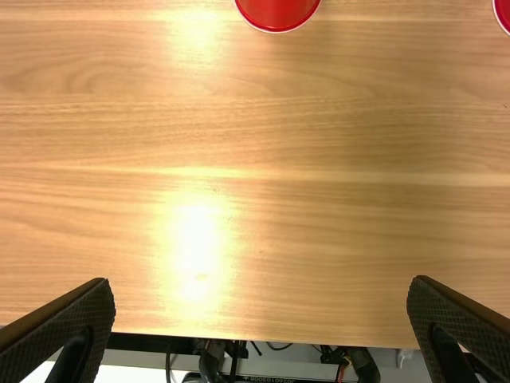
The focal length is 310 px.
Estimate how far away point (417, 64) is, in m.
0.316
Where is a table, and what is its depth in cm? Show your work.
Pixel: (319, 240)
Edges: (255, 30), (255, 338)
Apparent size = 338 − 30 = 308 px
True size ≈ 32.3 cm
Distance = focal length × true size / apparent size = 310 × 32.3 / 308 = 32.5 cm
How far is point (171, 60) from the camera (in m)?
0.324
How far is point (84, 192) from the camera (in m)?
0.332
